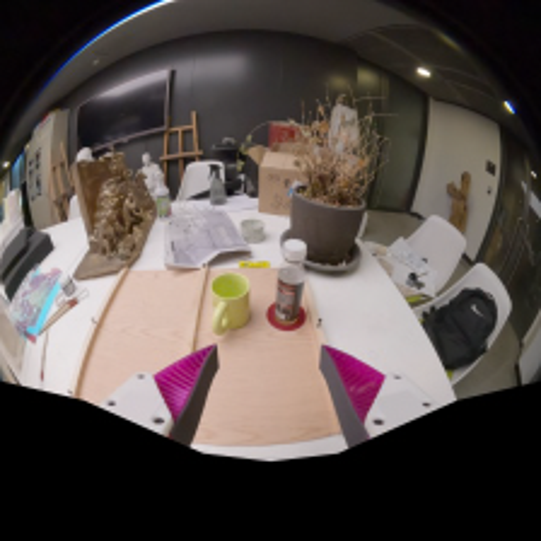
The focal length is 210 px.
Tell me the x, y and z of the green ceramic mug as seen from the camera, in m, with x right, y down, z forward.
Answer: (-0.076, 0.058, 0.381)
